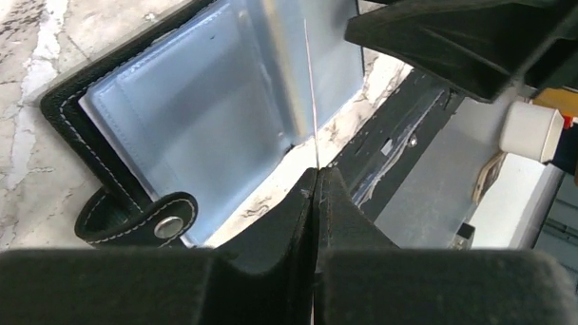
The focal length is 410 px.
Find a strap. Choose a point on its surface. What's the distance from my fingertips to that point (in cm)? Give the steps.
Where the fingertips would meet: at (319, 176), depth ≈ 14.9 cm
Strap: at (168, 221), depth ≈ 14.1 cm
Forward = object depth - fingertip depth = 14.1 - 14.9 = -0.8 cm
Right of the fingertips ≈ -5.2 cm
Down from the fingertips ≈ 1.5 cm
Straight-line distance = √(forward² + right² + down²) = √((-0.8)² + (-5.2)² + 1.5²) = 5.5 cm
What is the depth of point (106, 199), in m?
0.15
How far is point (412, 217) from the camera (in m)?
0.50
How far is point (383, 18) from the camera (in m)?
0.19
